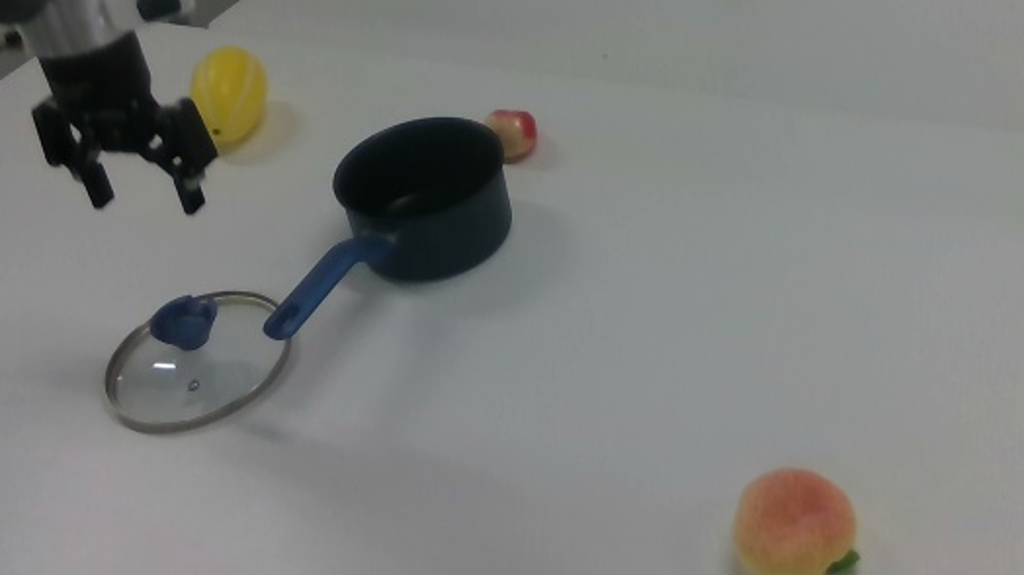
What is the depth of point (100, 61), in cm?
91.3
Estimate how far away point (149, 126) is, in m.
0.955
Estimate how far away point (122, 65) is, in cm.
92.7
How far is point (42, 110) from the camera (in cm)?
97.8
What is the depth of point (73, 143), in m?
1.017
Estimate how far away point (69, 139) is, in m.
1.016
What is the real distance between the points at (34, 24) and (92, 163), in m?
0.170
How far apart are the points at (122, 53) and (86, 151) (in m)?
0.107
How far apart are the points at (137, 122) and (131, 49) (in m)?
0.060
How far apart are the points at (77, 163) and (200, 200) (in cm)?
10.9
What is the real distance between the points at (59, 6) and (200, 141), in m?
0.157
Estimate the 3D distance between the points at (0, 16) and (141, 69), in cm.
16.4
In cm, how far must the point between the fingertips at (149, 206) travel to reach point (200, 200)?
5.6
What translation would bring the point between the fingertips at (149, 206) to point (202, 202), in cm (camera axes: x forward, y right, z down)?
-2.3, 5.2, -0.5
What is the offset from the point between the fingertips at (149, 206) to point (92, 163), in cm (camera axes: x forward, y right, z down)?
-0.5, -4.7, -3.7
